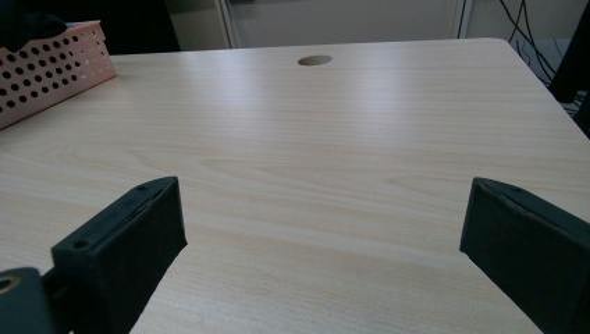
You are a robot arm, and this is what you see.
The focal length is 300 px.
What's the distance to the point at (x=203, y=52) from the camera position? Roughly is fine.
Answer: 56 centimeters
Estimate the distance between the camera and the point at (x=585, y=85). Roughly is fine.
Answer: 103 centimeters
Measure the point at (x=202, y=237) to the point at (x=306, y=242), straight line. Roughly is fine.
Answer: 6 centimeters
